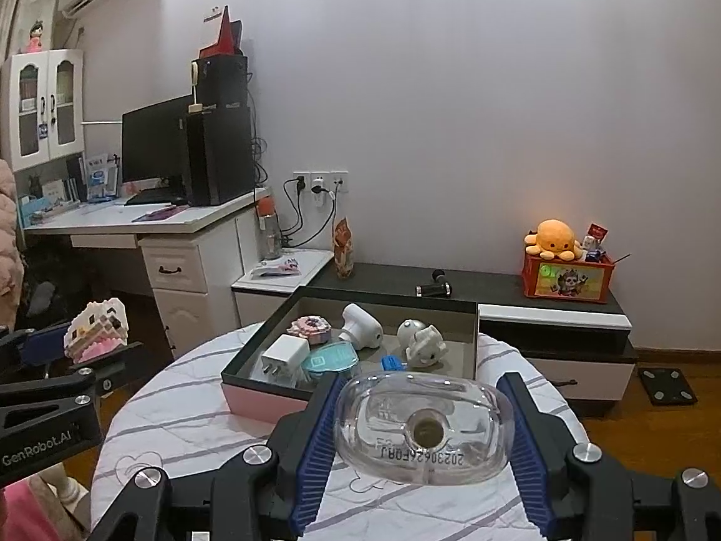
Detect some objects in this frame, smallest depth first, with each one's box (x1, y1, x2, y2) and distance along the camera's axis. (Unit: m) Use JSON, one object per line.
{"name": "white power adapter", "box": [261, 334, 309, 378], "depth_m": 0.415}
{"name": "white figurine", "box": [405, 326, 447, 367], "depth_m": 0.483}
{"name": "white figurine", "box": [397, 319, 427, 352], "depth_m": 0.508}
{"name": "white figurine", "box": [339, 303, 383, 350], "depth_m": 0.511}
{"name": "black computer tower", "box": [180, 104, 256, 207], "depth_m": 1.218}
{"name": "orange octopus plush", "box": [525, 219, 581, 261], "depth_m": 1.300}
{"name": "red toy box", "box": [522, 255, 614, 303], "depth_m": 1.343}
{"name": "black computer monitor", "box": [121, 94, 193, 203], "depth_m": 1.386}
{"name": "black bathroom scale", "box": [639, 367, 697, 406], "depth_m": 1.443}

